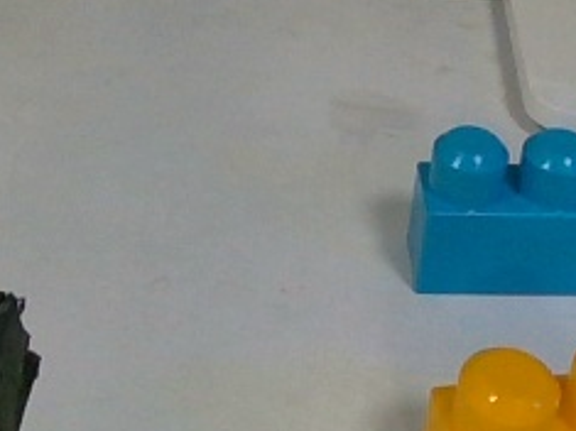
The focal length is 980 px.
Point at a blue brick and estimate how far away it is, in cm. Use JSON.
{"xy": [557, 221], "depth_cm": 34.9}
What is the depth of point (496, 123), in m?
0.473
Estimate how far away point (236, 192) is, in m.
0.416
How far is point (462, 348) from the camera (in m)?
0.346
